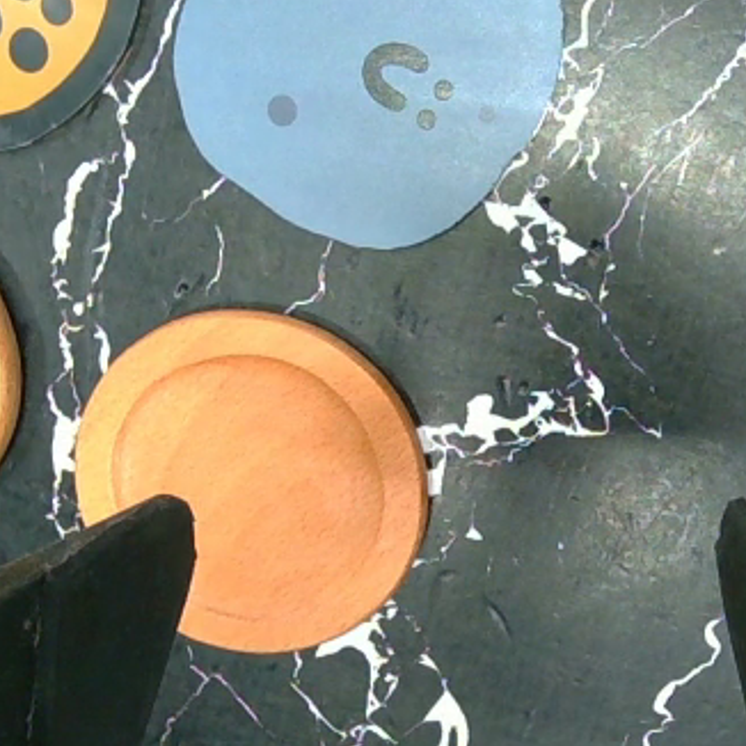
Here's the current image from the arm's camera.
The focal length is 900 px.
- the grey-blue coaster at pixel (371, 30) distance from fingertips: 4.6 inches
